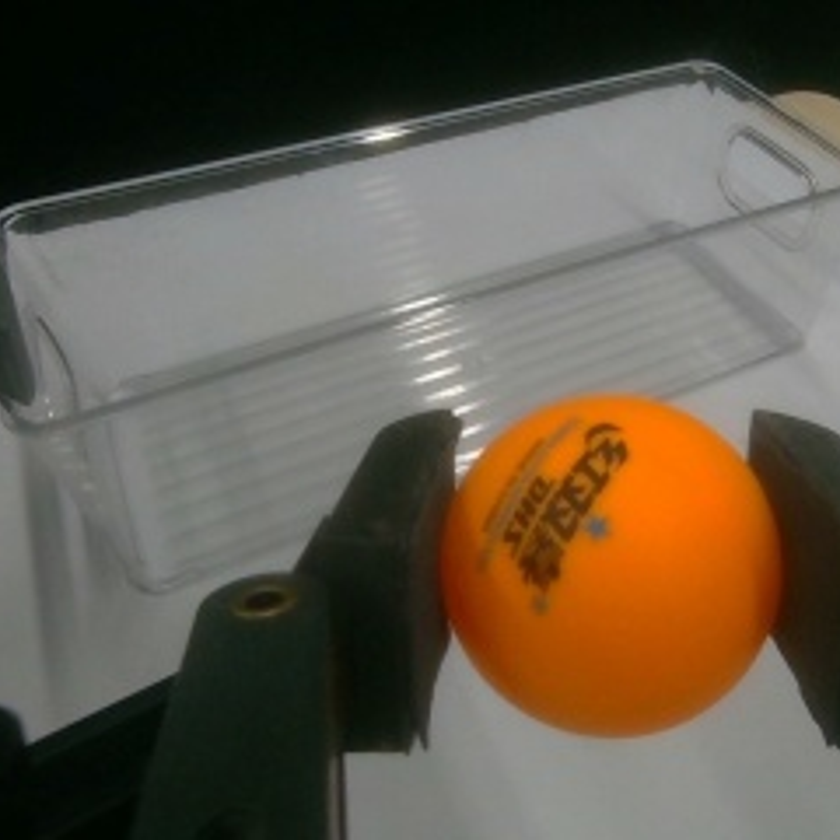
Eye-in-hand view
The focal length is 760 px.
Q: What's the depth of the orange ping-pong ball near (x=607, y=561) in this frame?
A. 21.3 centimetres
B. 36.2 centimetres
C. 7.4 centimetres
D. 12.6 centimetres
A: C
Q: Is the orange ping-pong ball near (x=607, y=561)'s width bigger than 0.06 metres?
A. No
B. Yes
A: A
